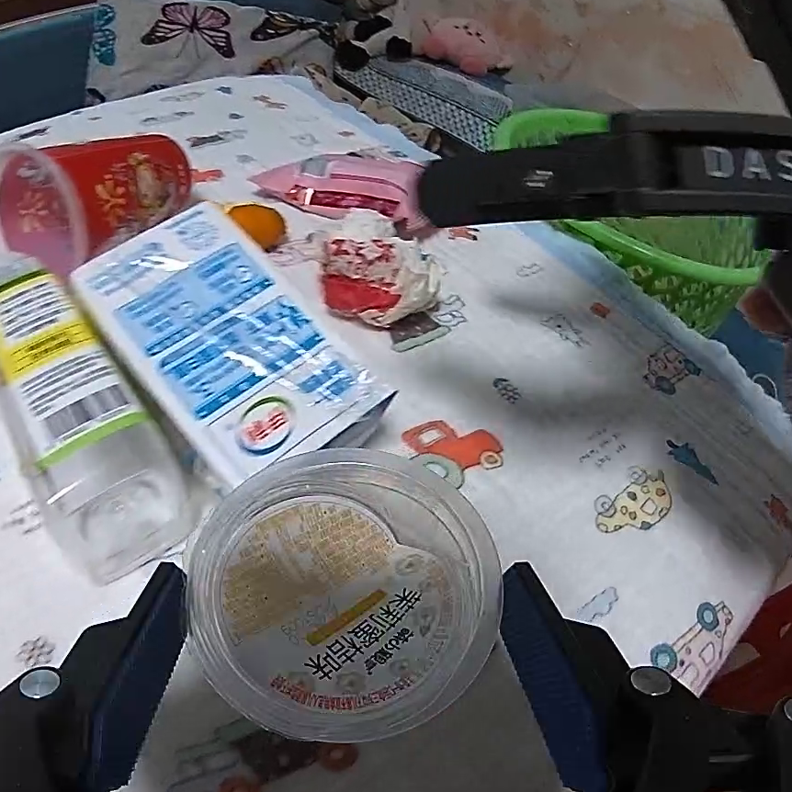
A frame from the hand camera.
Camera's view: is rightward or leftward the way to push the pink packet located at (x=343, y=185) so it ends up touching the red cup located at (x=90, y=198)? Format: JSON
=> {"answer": "leftward"}
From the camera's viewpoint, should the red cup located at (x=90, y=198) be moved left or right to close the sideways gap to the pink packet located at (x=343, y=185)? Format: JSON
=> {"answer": "right"}
